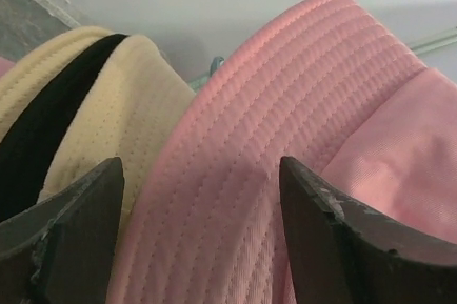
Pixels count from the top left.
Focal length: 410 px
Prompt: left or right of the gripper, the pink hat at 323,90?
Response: Going by the photo, right.

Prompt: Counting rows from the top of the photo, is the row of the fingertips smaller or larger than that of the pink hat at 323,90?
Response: The row number is larger for the fingertips.

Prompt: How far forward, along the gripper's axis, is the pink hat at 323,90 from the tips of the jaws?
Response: 37 millimeters or so.

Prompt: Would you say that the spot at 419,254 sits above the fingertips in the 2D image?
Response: No.

